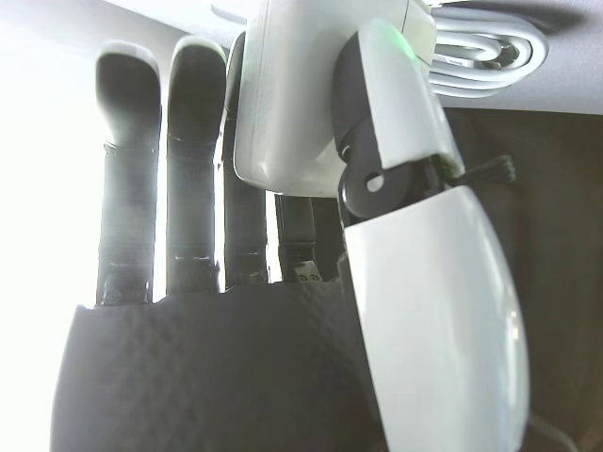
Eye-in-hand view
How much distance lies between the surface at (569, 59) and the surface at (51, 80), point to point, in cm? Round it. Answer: 50
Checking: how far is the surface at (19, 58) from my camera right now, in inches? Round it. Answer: 10
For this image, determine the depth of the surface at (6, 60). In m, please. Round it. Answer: 0.26
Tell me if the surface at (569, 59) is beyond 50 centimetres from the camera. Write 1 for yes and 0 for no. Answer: 0
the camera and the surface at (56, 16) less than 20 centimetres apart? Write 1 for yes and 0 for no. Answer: 0
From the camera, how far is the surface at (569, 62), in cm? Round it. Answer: 26
